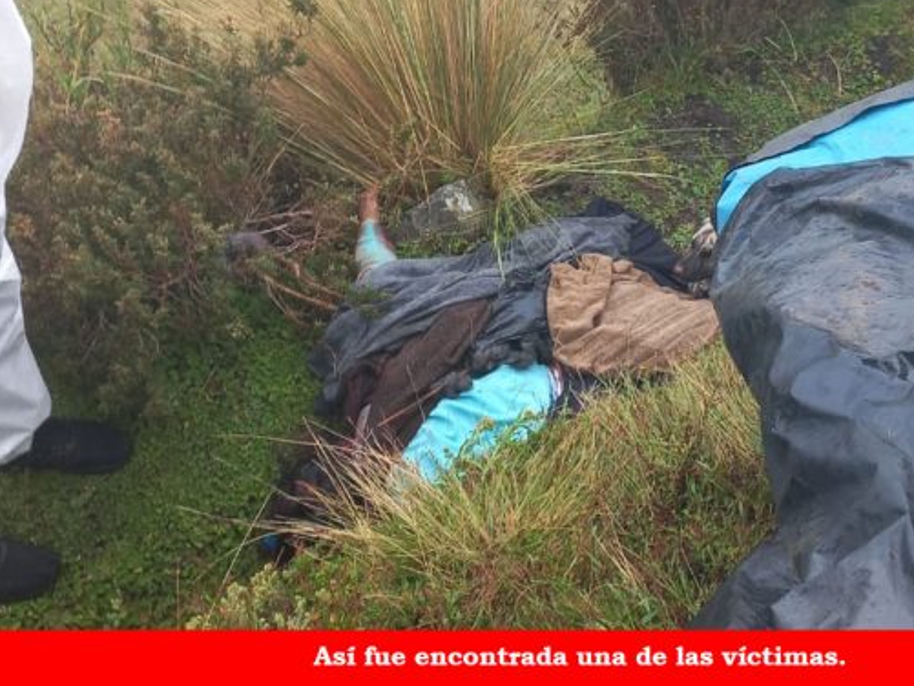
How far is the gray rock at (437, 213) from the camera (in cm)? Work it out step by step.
Edge pixels: (401, 223), (486, 214)
True span ≈ 27.4 cm
Apparent span = √((486 − 401)² + (223 − 214)²) = 85 px
Focal length ≈ 1000 px
Depth = focal length × true span / apparent span = 1000 × 27.4 / 85 = 322.4 cm
